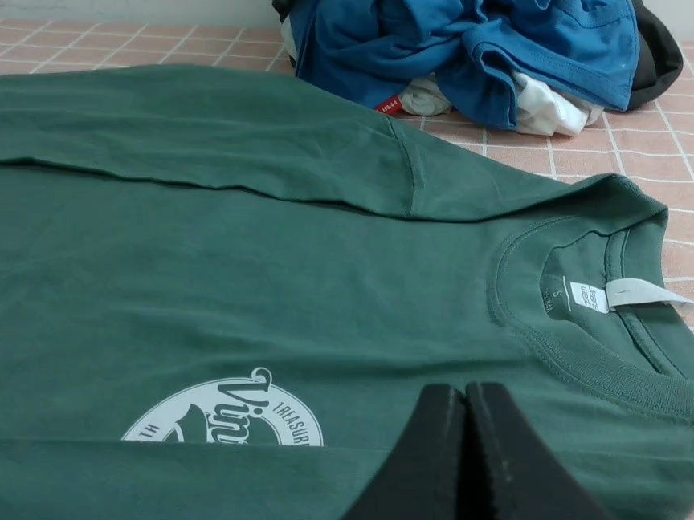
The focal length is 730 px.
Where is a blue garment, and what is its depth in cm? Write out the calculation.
Location: (467, 17)
Opposite edges: (296, 4), (637, 58)
Size in the image = sqrt((637 - 296)**2 + (58 - 4)**2) = 345 px
Physical size ~ 26.1 cm
Depth = focal length * physical size / size in the image = 730 * 26.1 / 345 = 55.2 cm
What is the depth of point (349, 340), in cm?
34.3
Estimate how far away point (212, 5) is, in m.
0.729
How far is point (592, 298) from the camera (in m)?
0.371
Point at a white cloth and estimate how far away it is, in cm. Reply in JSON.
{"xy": [556, 113], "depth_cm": 52.5}
